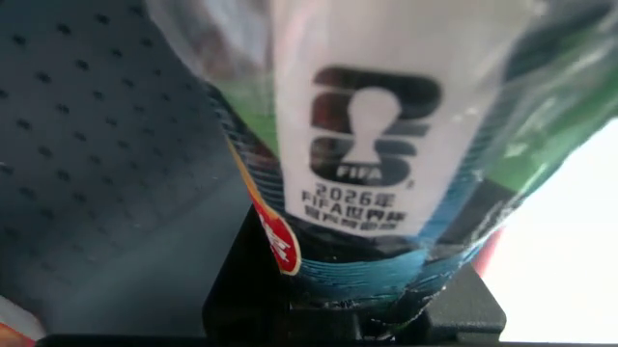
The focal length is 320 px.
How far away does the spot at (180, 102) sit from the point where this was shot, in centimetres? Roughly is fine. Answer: Approximately 29cm.
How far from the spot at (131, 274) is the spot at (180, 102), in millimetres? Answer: Looks like 170mm.
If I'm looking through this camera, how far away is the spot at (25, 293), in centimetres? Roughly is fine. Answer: Estimated at 25cm.
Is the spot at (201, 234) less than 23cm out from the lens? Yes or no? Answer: no
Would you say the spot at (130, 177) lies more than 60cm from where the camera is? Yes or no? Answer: no
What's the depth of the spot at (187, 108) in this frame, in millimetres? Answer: About 302mm from the camera.
